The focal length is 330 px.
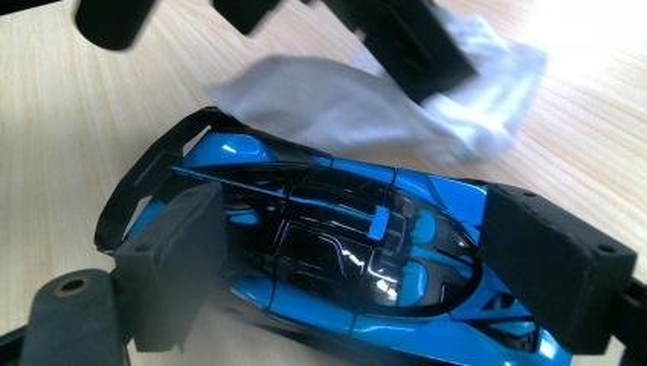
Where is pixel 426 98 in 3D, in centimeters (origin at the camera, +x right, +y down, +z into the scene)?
(3.7, -3.0, 11.8)

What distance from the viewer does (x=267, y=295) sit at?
100mm

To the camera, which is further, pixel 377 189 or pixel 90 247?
pixel 90 247

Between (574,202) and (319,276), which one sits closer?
(319,276)

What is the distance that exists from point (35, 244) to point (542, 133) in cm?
23.8

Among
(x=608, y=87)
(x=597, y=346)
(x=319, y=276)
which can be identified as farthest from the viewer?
(x=608, y=87)

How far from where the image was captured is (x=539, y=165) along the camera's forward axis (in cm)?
15.1

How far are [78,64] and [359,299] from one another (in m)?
0.261

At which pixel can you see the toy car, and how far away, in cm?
(328, 244), 10.0 cm

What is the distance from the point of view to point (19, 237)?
14.4cm

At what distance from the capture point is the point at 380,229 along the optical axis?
0.101m

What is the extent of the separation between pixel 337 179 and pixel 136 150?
0.400 ft

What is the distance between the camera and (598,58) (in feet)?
0.655

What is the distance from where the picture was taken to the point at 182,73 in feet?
0.719

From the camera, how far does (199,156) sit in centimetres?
12.7

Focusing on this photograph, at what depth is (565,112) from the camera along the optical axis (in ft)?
0.565

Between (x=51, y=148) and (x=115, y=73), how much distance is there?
0.072 metres

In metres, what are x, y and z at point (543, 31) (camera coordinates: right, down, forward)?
(0.150, -0.103, 0.223)

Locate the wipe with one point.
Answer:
(359,98)
